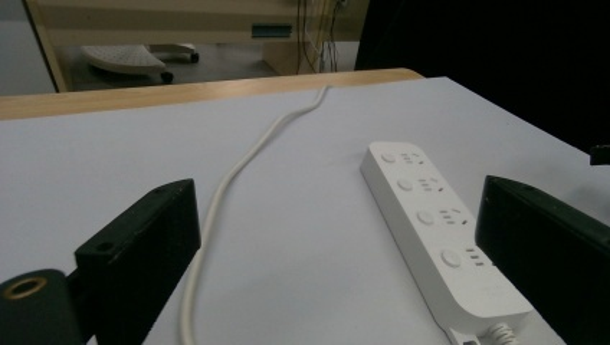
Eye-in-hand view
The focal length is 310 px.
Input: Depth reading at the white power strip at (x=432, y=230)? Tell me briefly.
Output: About 253 millimetres from the camera.
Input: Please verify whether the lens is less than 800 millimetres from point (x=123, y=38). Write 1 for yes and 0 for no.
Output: 0
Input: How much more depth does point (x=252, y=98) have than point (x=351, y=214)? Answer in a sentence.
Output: Depth difference is 143 millimetres.
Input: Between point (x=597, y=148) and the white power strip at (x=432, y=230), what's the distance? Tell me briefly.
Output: Approximately 268 millimetres.
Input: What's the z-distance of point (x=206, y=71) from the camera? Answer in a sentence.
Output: Its depth is about 1806 millimetres.
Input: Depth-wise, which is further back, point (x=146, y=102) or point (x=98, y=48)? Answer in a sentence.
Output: Point (x=98, y=48) sits farther back.
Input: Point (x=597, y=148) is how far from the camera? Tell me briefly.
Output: Looks like 358 millimetres.
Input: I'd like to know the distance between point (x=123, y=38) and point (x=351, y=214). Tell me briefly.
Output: Around 1298 millimetres.
